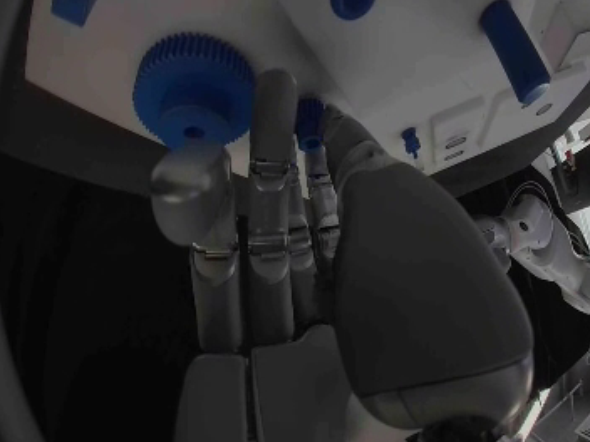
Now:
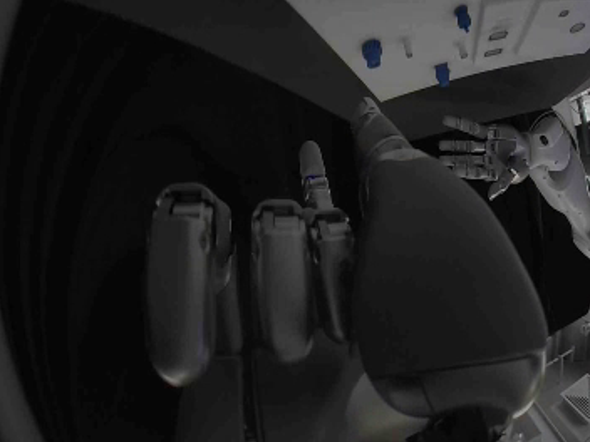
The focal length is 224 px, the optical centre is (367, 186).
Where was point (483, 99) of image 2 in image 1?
[452, 184]
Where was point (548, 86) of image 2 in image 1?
[518, 153]
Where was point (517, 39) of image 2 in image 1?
[477, 136]
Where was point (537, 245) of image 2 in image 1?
[527, 297]
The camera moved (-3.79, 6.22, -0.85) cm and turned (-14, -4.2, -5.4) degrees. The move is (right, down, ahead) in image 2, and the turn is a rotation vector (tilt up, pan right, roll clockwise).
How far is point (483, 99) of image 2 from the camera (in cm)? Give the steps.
In image 1: (452, 184)
Lens distortion: too large to triangulate
Estimated depth ≈ 46.3 cm
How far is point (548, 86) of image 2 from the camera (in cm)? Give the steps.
In image 1: (518, 153)
Lens distortion: too large to triangulate
Estimated depth ≈ 40.2 cm
